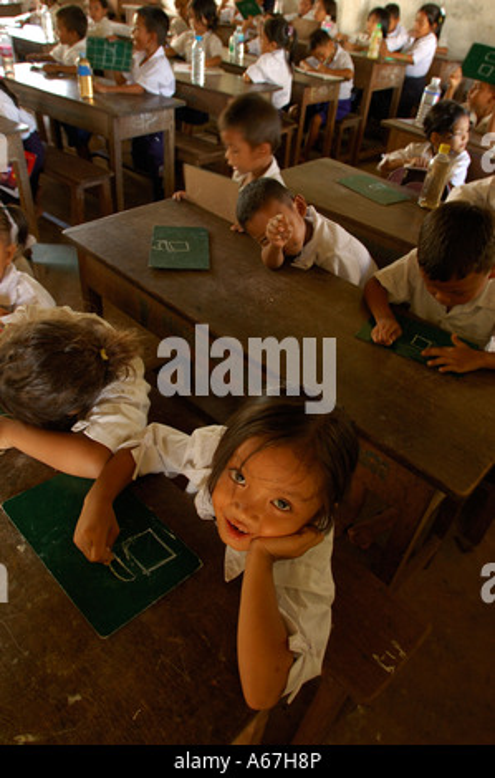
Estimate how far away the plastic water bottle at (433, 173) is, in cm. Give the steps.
Opposite edges: (449, 145), (425, 209)
Real size ≈ 30.4 cm
Size in the image = √((449 − 425)² + (209 − 145)²) = 68 px
Focal length ≈ 510 px
Distance = focal length × real size / size in the image = 510 × 30.4 / 68 = 228.0 cm
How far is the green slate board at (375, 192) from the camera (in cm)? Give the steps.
Opposite edges: (343, 177), (408, 202)
Real size ≈ 34.2 cm
Size in the image = √((408 − 343)² + (202 − 177)²) = 70 px
Distance = focal length × real size / size in the image = 510 × 34.2 / 70 = 249.2 cm
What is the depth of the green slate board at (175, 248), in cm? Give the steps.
Opposite edges: (149, 248), (210, 248)
Real size ≈ 21.2 cm
Size in the image = 210 − 149 = 61 px
Distance = focal length × real size / size in the image = 510 × 21.2 / 61 = 177.2 cm
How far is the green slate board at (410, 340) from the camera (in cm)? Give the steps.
Opposite edges: (357, 334), (451, 345)
Real size ≈ 27.0 cm
Size in the image = √((451 − 357)² + (345 − 334)²) = 95 px
Distance = focal length × real size / size in the image = 510 × 27.0 / 95 = 144.9 cm
